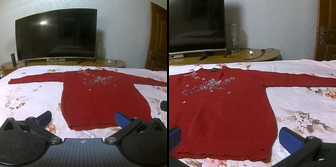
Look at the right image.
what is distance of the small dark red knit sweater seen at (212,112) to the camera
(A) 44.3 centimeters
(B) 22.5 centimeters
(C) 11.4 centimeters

A

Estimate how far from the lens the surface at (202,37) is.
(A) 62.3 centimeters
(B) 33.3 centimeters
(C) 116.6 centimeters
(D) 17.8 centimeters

C

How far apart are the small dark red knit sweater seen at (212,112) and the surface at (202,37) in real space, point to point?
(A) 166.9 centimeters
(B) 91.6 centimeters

B

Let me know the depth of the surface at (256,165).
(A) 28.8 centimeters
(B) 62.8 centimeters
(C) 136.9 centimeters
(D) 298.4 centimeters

A

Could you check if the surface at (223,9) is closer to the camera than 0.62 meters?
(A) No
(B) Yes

A

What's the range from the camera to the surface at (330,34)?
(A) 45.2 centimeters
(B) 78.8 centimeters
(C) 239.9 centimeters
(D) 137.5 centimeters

D

